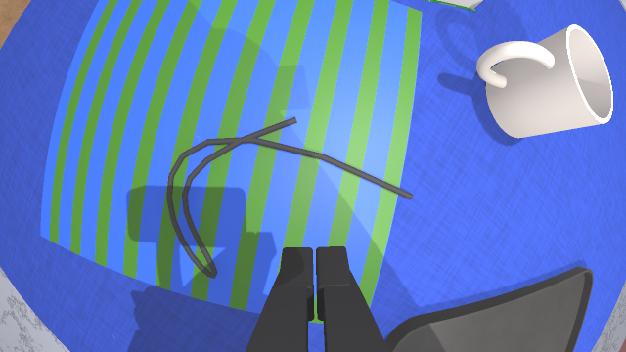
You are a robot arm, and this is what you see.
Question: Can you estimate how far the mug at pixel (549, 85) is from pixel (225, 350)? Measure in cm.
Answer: 27.5 cm

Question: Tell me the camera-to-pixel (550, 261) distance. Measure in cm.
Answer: 19.0 cm

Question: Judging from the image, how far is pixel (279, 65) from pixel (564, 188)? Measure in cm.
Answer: 28.2 cm

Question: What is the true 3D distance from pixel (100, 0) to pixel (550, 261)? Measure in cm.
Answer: 47.3 cm

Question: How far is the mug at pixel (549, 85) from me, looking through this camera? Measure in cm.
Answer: 12.0 cm

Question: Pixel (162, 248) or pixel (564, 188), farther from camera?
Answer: Pixel (564, 188)

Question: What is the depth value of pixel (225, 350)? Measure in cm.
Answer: 16.2 cm

